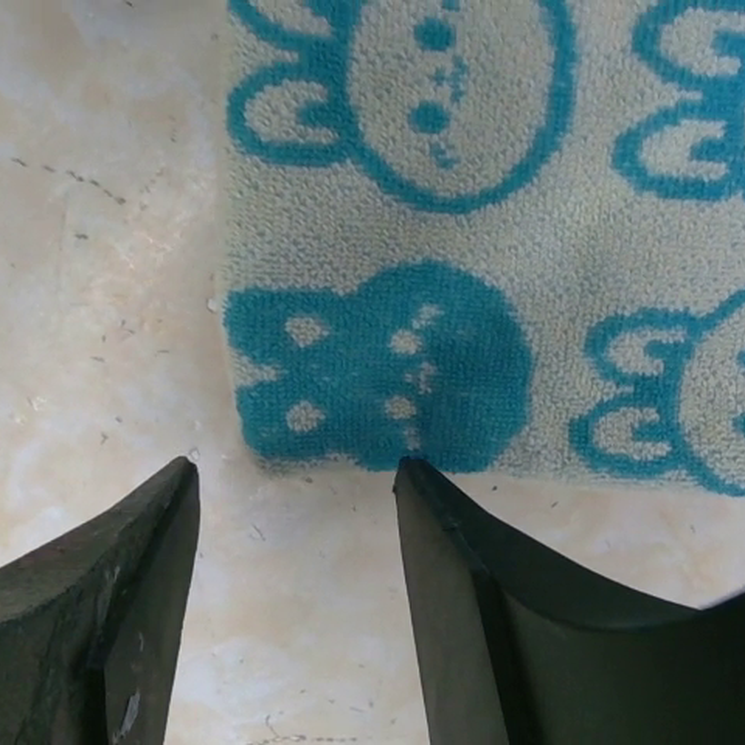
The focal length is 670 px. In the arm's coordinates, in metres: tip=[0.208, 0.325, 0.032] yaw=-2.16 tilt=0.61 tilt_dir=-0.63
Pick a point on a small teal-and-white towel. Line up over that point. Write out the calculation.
Small teal-and-white towel: pixel (604, 210)
Where the gripper would land: (300, 449)
Error right in the picture ≈ 0.063 m
Error up in the picture ≈ 0.057 m
Picture right, in the arm's axes = (cos(yaw), sin(yaw)) = (cos(-2.16), sin(-2.16)) = (-0.556, -0.831)
Picture up, in the arm's axes = (-sin(yaw), cos(yaw)) = (0.831, -0.556)
Move = error right × picture right + error up × picture up = 0.063 × (-0.556, -0.831) + 0.057 × (0.831, -0.556) = (0.012, -0.084) m
Goal = tip + move = (0.208, 0.325) + (0.012, -0.084) = (0.220, 0.241) m
Length of the move = √(0.012² + (-0.084)²) = 0.085 m
Lined up already (within 0.02 m)? 0.085 ≥ 0.02, so no
